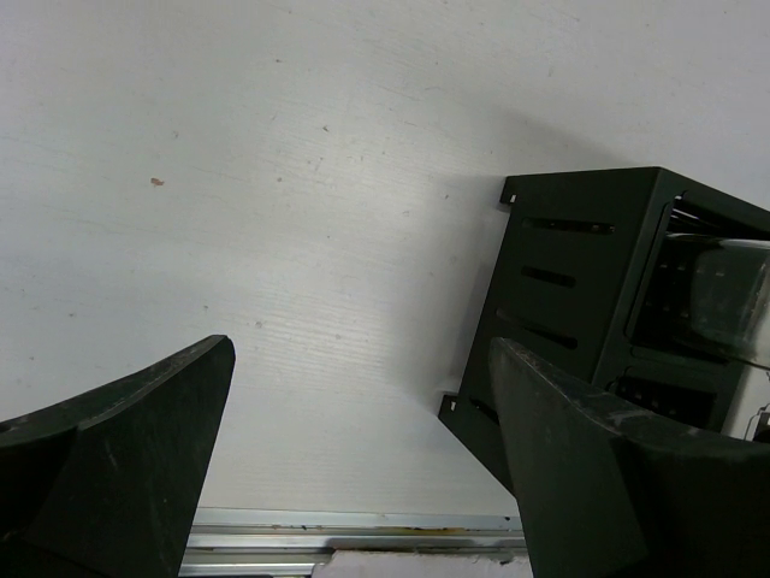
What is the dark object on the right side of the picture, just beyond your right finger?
A black slotted rack
Left or right of the claw is the black rack seen at (578, 302)? Answer in JSON.
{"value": "right"}
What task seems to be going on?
You seem to be reaching toward the black rack with your gripper open, perhaps to handle the clear item in it, though the exact task isn't certain.
How far away along the pointing direction is the black rack seen at (578, 302) from the gripper fingertips? I need it in millimetres. Answer in JSON.
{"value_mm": 75}
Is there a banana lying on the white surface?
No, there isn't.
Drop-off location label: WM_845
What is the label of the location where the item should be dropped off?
The item should be dropped off at the location labelled WM_845.
